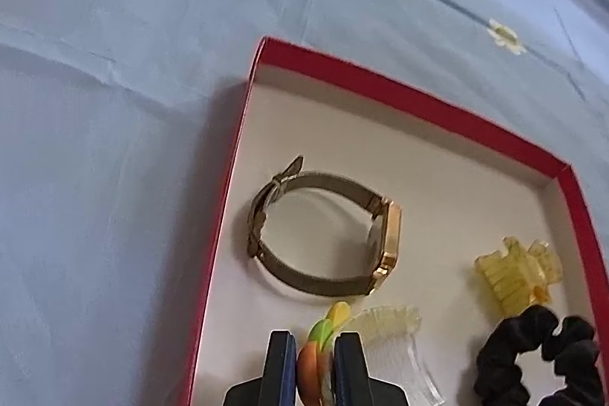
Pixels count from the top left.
Suppose a pointer is wrongly resting on the black scrunchie instead of the watch. To fix it, should it slide left or right in the picture?
1: right
2: left
2
Suppose the robot picks up the watch, then the black scrunchie. Which way does its hand move between the picks, left or right?
1: right
2: left
1
In a Cartesian frame with y pointing up over the image, would subtracting the y of the black scrunchie from the y of the watch give a positive or negative number?
1: negative
2: positive
2
